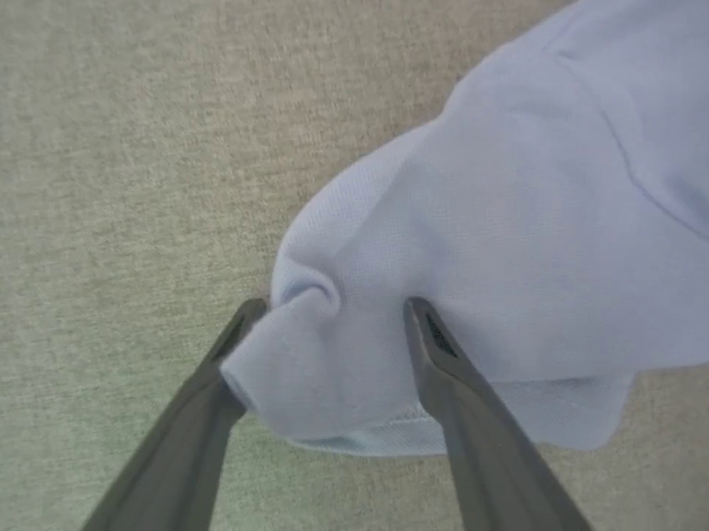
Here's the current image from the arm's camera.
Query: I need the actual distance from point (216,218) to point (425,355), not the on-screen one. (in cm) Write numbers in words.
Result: Seven centimetres.
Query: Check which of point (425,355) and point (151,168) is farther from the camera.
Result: Point (151,168).
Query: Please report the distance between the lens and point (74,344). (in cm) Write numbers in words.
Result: Ten centimetres.
